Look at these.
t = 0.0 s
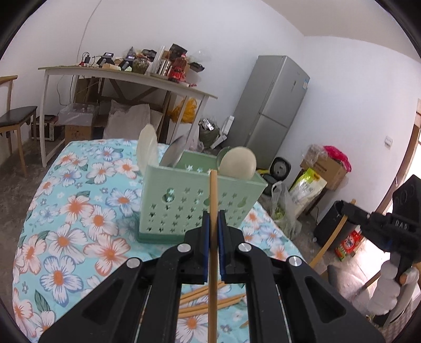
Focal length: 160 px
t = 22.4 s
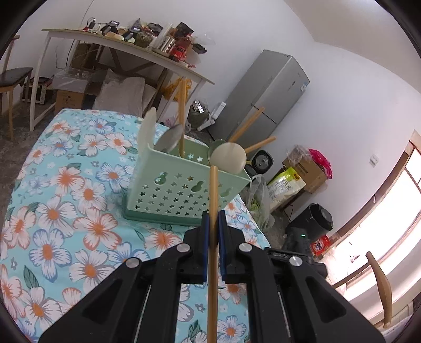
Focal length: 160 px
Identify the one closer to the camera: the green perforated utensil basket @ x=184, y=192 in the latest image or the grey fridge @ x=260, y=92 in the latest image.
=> The green perforated utensil basket.
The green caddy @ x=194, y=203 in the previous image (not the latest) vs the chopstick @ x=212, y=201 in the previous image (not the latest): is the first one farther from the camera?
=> Yes.
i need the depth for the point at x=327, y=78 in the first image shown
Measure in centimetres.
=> 148 centimetres.
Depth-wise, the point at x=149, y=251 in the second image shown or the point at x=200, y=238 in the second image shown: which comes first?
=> The point at x=200, y=238 in the second image shown.
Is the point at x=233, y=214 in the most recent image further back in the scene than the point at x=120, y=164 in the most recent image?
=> Yes.
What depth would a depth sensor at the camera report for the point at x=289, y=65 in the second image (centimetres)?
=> 143 centimetres.
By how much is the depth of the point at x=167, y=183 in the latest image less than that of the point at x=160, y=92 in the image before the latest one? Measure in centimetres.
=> 133 centimetres.
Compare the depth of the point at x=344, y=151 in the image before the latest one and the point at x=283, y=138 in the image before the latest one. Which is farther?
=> The point at x=283, y=138 in the image before the latest one.
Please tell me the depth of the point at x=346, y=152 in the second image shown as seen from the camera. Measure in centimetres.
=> 135 centimetres.
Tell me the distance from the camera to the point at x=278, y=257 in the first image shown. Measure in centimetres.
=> 30 centimetres.
